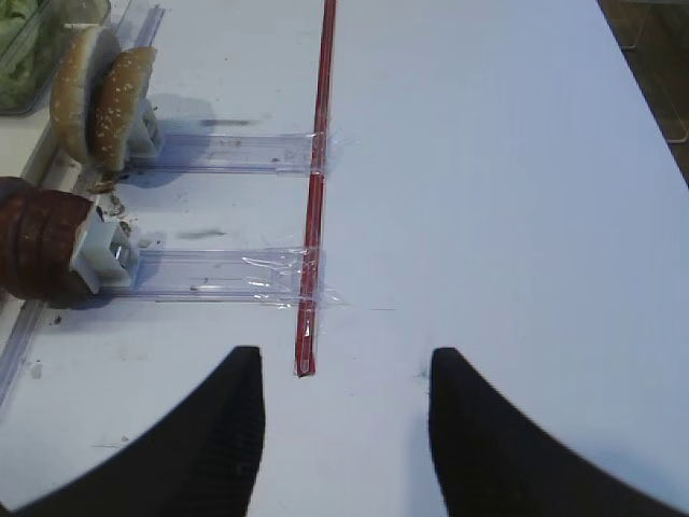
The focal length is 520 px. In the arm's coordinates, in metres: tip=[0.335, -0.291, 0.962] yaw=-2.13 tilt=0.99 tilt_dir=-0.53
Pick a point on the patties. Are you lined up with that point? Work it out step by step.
Patties: pixel (39, 251)
Going straight down, the gripper lands at: (357, 508)
Gap right in the picture ≈ -0.168 m
Gap up in the picture ≈ 0.117 m
Picture right, in the arm's axes = (cos(yaw), sin(yaw)) = (cos(-2.13), sin(-2.13)) = (-0.531, -0.848)
Picture up, in the arm's axes = (-sin(yaw), cos(yaw)) = (0.848, -0.531)
Move = gap right × picture right + gap up × picture up = -0.168 × (-0.531, -0.848) + 0.117 × (0.848, -0.531) = (0.188, 0.080) m
New position = tip + move = (0.335, -0.291) + (0.188, 0.080) = (0.523, -0.211) m
Distance to move = √(0.188² + 0.080²) = 0.204 m
Lined up (within 0.02 m)? 0.204 ≥ 0.02, so no
